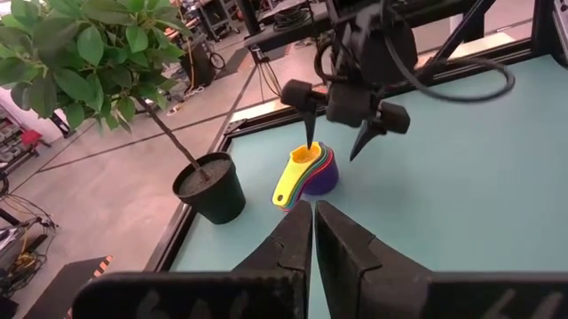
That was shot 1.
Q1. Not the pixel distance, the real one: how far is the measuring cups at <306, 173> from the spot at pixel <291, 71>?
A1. 3173 mm.

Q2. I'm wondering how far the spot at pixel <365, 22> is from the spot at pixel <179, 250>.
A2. 476 mm.

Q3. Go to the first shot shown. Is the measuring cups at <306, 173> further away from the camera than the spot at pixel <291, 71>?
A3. No.

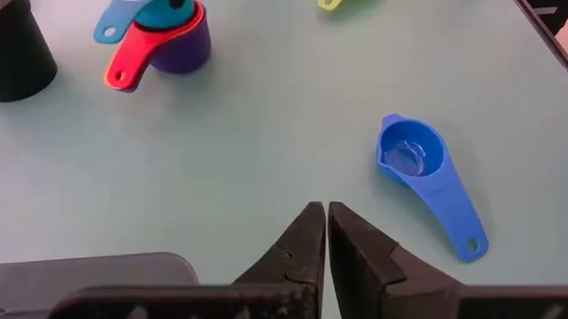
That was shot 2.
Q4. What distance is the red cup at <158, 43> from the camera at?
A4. 340 mm.

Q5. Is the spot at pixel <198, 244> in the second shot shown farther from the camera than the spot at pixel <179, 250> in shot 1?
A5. No.

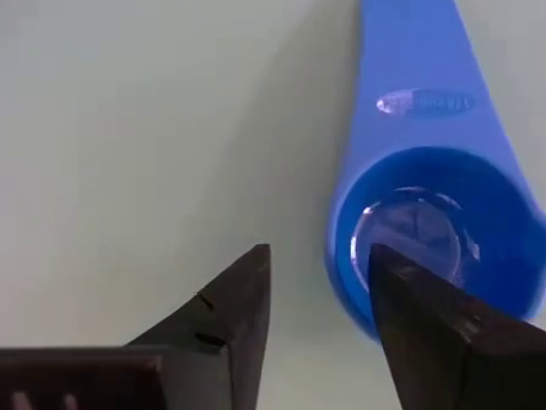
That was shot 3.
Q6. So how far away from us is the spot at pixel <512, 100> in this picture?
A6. 135 mm.

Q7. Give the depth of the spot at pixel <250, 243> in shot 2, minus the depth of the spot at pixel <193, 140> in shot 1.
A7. -2891 mm.

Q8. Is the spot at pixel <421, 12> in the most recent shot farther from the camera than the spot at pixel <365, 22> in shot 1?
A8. No.

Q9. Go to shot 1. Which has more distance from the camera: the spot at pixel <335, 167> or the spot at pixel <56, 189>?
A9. The spot at pixel <56, 189>.

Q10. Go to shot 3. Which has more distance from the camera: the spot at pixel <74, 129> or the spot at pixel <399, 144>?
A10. The spot at pixel <74, 129>.

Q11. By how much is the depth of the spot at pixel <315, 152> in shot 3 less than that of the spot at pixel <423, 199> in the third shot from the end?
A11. 280 mm.

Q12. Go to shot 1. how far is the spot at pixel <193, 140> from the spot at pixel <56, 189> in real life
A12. 1991 mm.

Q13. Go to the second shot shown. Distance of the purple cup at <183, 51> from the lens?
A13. 374 mm.

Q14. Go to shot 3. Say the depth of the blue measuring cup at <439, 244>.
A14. 126 mm.

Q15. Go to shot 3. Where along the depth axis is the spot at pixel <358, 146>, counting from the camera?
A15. 109 mm.

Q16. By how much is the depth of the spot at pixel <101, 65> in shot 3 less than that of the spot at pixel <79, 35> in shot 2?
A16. 306 mm.

